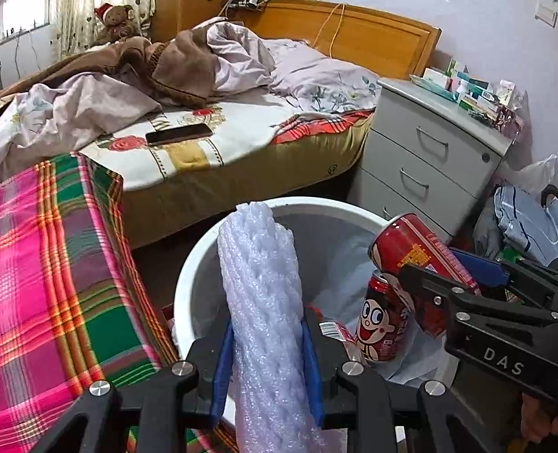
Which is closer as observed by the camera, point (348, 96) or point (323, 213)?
point (323, 213)

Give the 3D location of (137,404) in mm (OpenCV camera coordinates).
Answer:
(-39, 48, 57)

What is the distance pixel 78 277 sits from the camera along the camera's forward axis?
18.6 cm

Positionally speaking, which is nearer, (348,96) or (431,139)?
(431,139)

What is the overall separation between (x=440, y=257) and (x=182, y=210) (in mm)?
526

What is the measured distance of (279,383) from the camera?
83mm

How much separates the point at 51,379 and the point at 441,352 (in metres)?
0.301

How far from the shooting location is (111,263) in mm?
207

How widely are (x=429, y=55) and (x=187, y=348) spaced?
1152mm

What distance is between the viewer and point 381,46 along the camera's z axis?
3.001ft

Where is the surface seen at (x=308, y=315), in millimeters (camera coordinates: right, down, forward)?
(12, 34, 104)

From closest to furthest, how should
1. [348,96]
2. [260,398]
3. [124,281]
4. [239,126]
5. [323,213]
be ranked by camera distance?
1. [260,398]
2. [124,281]
3. [323,213]
4. [239,126]
5. [348,96]

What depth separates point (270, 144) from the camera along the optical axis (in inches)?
25.26

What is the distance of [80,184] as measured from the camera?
272mm

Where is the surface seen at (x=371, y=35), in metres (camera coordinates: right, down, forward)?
(0.400, -0.820, 0.928)

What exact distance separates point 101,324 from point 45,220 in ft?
0.516

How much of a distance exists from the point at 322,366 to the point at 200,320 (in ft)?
0.476

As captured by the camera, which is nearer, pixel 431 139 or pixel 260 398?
pixel 260 398

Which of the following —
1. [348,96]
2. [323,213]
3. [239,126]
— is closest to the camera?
[323,213]

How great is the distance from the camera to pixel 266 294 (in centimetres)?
10.0

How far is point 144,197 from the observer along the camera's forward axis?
19.70 inches

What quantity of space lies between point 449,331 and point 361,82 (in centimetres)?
94.2

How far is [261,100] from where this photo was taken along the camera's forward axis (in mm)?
858
